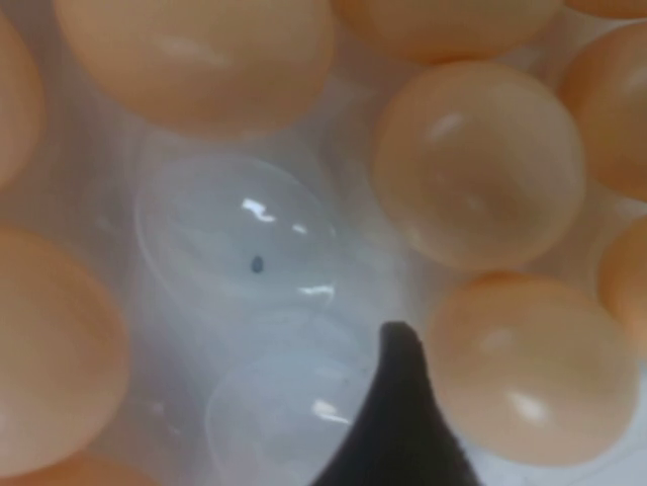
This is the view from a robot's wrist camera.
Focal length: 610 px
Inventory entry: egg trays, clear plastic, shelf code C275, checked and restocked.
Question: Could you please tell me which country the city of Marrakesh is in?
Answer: Marrakesh is in Morocco.

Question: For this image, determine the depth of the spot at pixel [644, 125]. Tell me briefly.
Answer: Roughly 14.3 cm.

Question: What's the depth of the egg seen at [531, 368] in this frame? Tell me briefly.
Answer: The egg seen at [531, 368] sits about 12.9 cm away.

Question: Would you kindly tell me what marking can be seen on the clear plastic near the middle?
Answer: There is a small dark mark that looks like a 0 or a little oval.

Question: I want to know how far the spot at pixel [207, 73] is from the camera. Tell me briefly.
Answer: 10.6 cm from the camera.

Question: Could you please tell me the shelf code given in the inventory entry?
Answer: C275

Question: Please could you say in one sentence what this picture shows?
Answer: It shows a close-up view of brown eggs in a clear plastic holder with a couple of empty spaces.

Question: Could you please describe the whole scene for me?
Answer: Several smooth, brownish-orange eggs sit close together in what looks like a clear plastic holder. Two of the rounded, see-through hollows near the middle are empty. A dark, blurry, pointed shape rises from the bottom edge of the picture.

